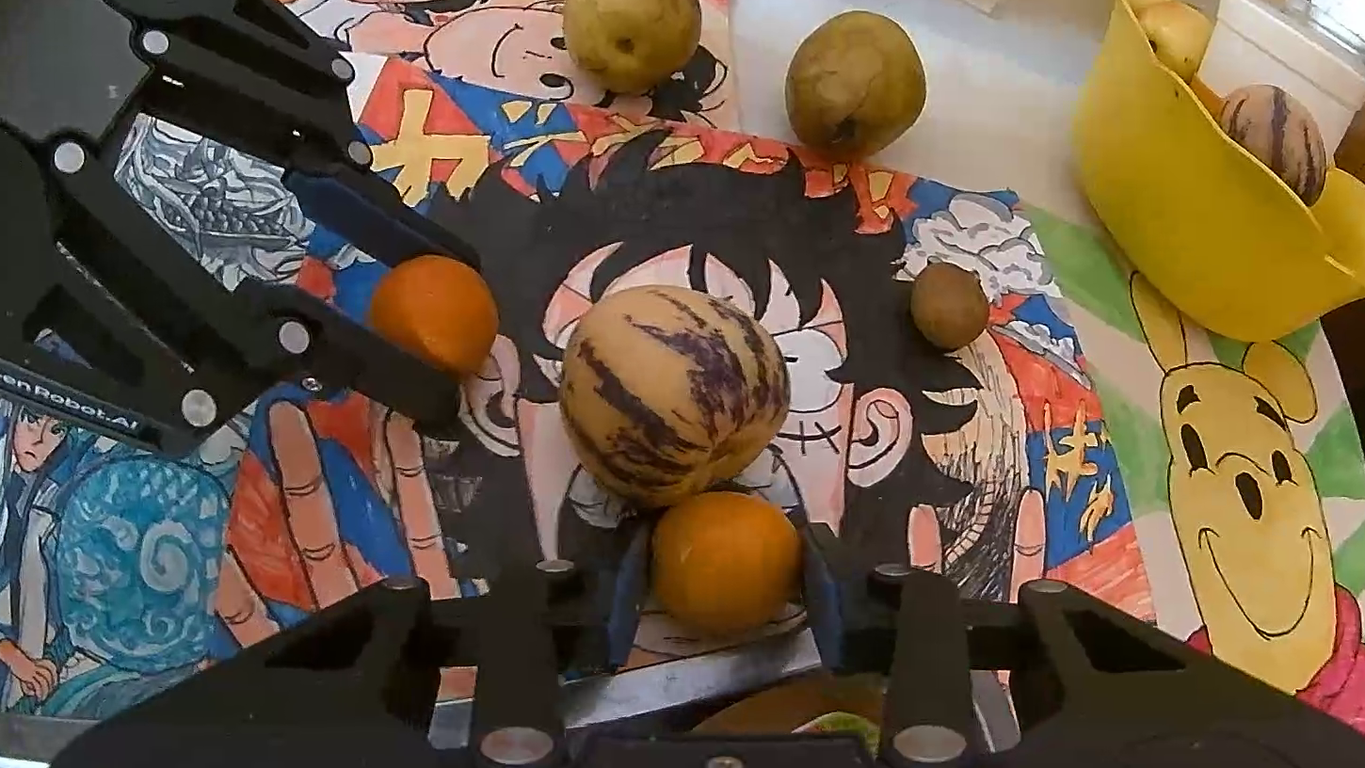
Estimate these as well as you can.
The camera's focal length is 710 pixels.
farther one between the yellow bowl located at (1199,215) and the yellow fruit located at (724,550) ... yellow bowl
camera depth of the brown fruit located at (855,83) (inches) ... 9.0
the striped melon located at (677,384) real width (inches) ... 1.9
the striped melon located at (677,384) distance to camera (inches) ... 5.5
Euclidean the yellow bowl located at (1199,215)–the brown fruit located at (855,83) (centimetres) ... 15.2
